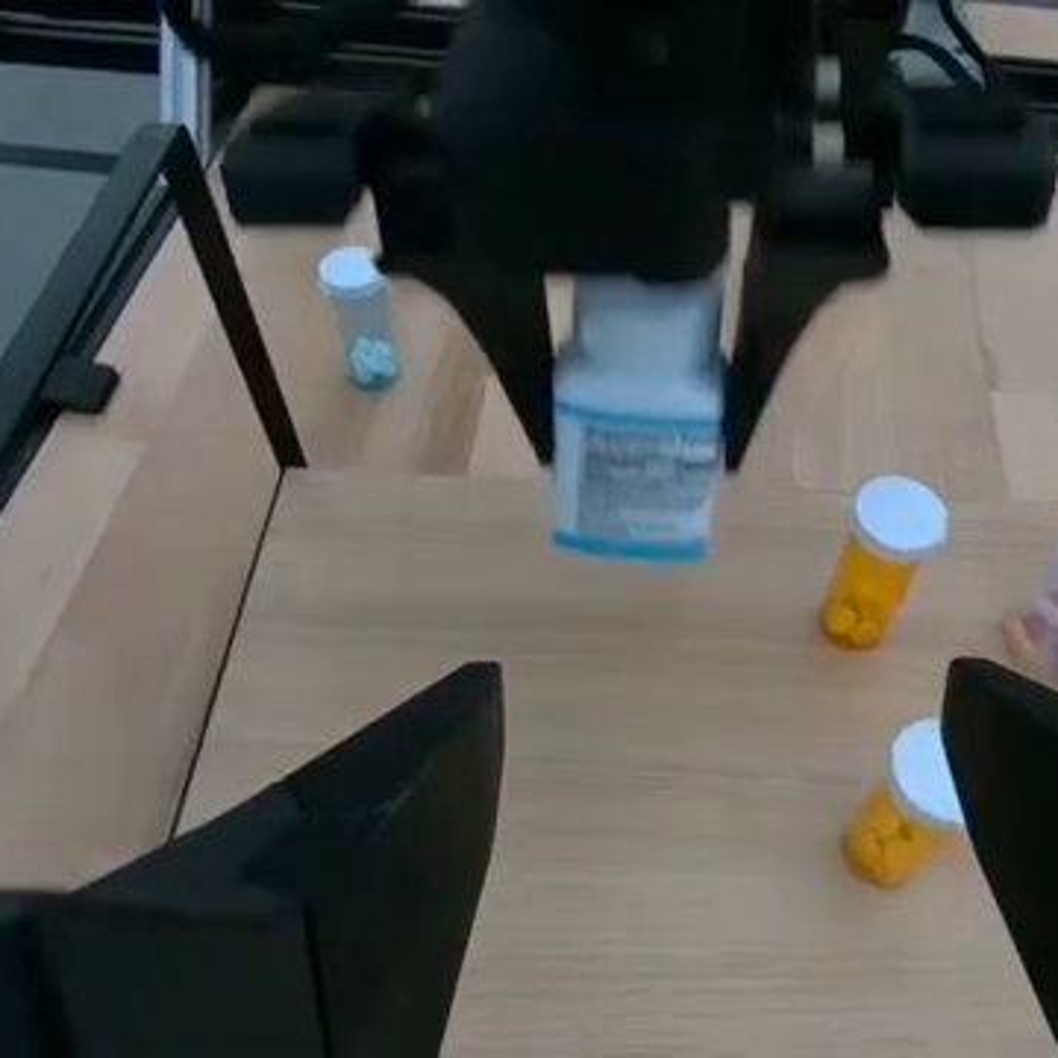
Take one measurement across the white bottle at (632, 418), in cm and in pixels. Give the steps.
True size ≈ 4.4 cm
Edge pixels: (558, 416), (722, 421)
Size in the image = √((722 - 558)² + (421 - 416)²) = 164 px
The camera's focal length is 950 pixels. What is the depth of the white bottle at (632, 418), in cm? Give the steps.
Distance from the camera = focal length · true size / size in the image = 950 · 4.4 / 164 = 25.5 cm
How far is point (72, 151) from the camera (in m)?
1.980
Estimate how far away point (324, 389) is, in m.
0.433
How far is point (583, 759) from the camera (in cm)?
28.6
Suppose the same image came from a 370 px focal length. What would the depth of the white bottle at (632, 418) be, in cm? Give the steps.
Distance from the camera = focal length · true size / size in the image = 370 · 4.4 / 164 = 9.9 cm
